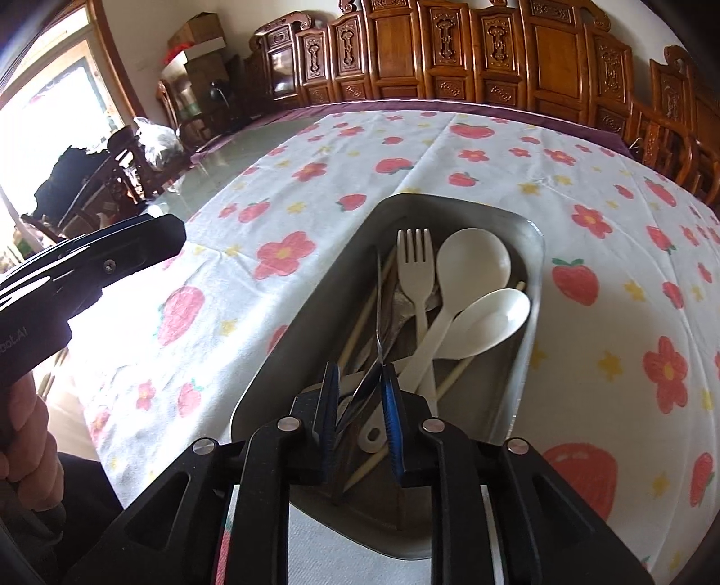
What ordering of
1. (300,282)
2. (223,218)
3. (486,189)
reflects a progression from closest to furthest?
(300,282), (486,189), (223,218)

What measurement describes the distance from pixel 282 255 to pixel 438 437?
0.794 feet

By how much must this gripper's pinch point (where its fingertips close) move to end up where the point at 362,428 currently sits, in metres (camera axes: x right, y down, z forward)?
(0.001, 0.034, 0.017)

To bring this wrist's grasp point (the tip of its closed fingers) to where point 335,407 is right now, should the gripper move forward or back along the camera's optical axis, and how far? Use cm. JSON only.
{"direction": "back", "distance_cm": 3.4}

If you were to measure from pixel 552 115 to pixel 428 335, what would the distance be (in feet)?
3.86

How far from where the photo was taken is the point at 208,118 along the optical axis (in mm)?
1224

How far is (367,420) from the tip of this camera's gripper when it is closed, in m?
0.04

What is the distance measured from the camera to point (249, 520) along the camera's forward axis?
4.3 centimetres

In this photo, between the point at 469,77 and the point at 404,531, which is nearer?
the point at 404,531

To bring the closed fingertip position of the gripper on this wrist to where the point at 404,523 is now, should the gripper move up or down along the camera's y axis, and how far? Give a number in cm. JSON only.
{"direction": "down", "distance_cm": 8.7}

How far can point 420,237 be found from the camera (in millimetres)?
179

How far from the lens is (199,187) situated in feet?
1.65

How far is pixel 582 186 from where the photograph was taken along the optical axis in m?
0.25

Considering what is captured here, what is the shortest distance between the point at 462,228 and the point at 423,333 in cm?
9.3

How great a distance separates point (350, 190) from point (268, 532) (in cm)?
34.0

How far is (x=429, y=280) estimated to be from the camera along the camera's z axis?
183 millimetres

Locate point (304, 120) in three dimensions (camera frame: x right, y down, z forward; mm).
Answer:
(-147, -501, 627)

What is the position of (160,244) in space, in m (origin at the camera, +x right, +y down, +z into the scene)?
(-0.082, -0.025, 0.092)

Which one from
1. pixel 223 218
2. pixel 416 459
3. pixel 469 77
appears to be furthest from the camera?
pixel 469 77

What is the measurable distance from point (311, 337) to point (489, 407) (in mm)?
118

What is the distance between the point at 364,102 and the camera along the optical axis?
1.03 metres

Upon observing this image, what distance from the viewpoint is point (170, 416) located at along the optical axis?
0.614 feet

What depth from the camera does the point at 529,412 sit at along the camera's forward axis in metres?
0.14

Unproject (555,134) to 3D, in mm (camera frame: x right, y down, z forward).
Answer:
(378, -324, 354)

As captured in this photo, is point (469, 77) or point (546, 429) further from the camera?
point (469, 77)

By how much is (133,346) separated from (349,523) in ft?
1.01
